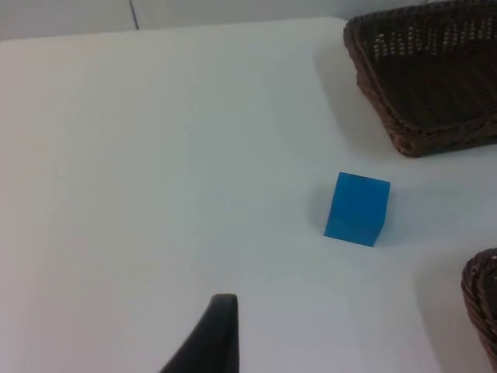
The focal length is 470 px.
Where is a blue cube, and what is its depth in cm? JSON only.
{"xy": [357, 208], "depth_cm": 44.2}
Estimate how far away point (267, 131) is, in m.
0.56
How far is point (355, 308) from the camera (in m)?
0.44
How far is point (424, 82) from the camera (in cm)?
57.3
